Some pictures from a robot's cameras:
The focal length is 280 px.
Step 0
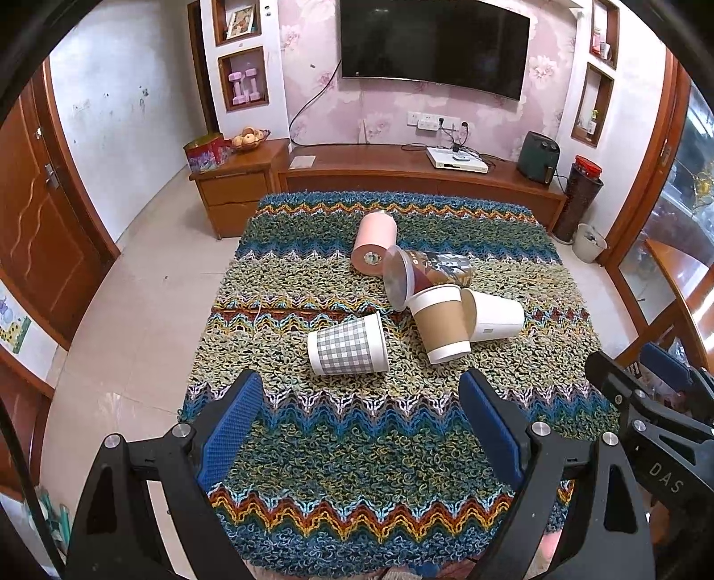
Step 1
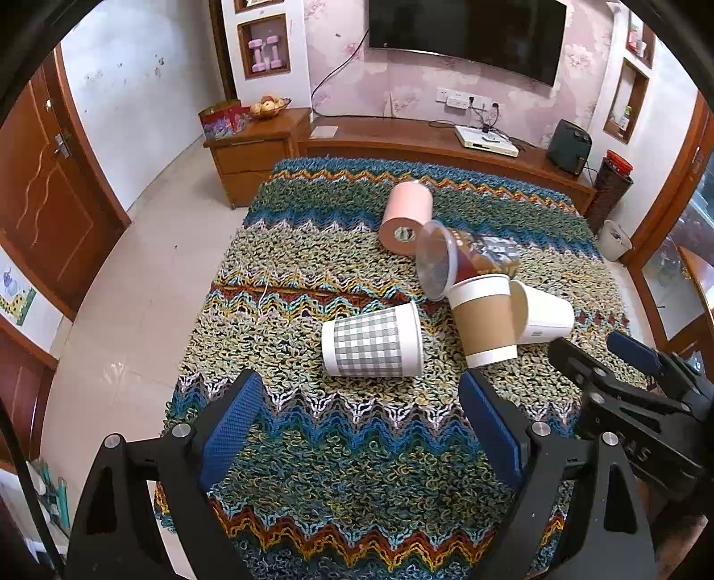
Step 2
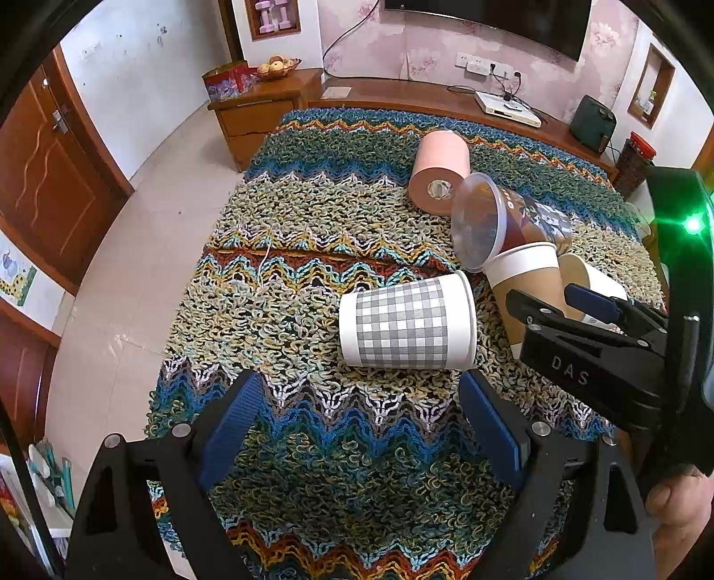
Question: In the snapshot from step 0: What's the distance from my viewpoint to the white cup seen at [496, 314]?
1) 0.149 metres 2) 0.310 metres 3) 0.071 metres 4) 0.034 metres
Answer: 2

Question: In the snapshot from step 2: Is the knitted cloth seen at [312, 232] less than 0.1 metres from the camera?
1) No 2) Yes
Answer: 1

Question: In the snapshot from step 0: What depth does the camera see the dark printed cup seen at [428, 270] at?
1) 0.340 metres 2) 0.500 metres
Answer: 1

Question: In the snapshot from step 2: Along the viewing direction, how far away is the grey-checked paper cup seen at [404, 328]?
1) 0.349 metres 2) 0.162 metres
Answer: 2

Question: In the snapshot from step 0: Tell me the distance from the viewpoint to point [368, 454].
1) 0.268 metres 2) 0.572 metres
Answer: 1

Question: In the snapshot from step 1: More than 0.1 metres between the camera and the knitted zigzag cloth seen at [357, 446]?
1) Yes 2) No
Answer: 1

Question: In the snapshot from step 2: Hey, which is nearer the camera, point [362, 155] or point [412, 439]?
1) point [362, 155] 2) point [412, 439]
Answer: 2

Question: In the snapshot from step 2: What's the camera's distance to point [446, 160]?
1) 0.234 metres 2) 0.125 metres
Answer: 1

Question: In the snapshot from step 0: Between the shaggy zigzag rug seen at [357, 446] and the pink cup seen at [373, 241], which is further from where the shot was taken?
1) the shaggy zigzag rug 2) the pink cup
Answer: 2

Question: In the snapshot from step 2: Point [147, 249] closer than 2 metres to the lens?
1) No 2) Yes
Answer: 2

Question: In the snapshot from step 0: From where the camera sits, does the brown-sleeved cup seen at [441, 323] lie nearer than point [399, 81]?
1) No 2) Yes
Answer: 2

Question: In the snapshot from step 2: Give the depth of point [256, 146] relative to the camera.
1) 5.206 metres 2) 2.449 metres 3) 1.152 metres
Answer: 3

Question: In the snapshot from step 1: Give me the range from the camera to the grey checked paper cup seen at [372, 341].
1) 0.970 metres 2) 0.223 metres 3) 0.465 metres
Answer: 2

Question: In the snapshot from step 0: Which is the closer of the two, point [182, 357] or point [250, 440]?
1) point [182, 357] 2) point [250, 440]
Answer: 2

